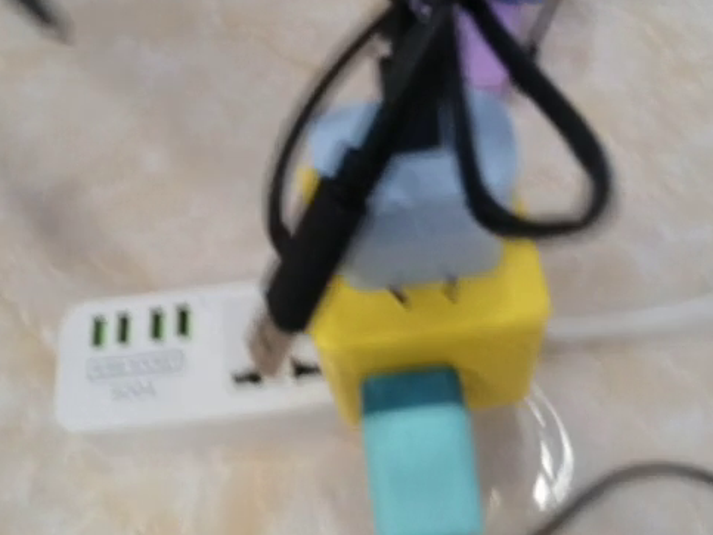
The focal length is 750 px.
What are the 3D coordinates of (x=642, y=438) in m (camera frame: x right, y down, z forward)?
(0.100, 0.060, 0.250)

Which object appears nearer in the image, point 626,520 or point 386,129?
point 386,129

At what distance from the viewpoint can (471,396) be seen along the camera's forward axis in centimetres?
20.7

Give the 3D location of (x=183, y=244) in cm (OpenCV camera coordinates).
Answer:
(-7.1, -0.9, 30.8)

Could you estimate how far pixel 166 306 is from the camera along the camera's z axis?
259 millimetres

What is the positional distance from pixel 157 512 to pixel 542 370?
0.146 m

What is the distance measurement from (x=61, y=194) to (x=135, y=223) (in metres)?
0.043

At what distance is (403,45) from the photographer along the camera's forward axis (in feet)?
0.411

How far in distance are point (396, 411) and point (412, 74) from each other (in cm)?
8.9

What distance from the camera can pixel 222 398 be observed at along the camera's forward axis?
24.0 cm

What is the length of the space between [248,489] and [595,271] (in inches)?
6.04

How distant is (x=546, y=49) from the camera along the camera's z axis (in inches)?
13.59

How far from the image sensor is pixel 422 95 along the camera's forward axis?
12.8cm

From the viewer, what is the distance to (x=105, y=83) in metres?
0.362

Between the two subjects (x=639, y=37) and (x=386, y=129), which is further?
(x=639, y=37)

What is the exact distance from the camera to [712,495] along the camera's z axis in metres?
0.237

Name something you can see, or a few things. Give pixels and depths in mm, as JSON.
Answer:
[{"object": "teal plug", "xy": [419, 463], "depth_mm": 176}]
